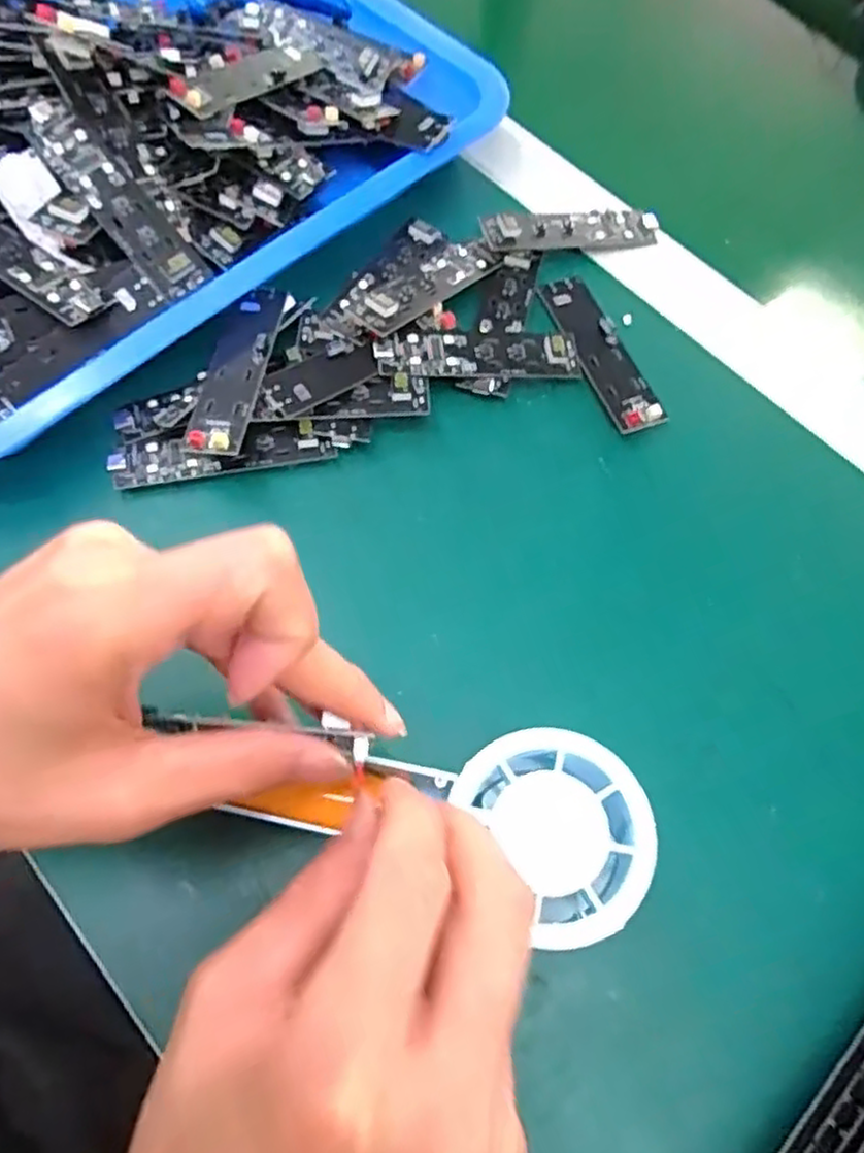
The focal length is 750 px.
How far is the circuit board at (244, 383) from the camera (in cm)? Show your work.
Edges: (266, 288), (207, 455)
Physical span ≈ 7.4 cm
Span in pixels = √((266 − 207)² + (455 − 288)²) = 177 px
Depth = focal length × physical span / span in pixels = 750 × 7.4 / 177 = 31.4 cm
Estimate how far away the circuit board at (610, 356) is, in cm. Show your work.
Edges: (557, 280), (645, 430)
Physical span ≈ 8.0 cm
Span in pixels = √((645 − 557)² + (430 − 280)²) = 174 px
Depth = focal length × physical span / span in pixels = 750 × 8.0 / 174 = 34.5 cm
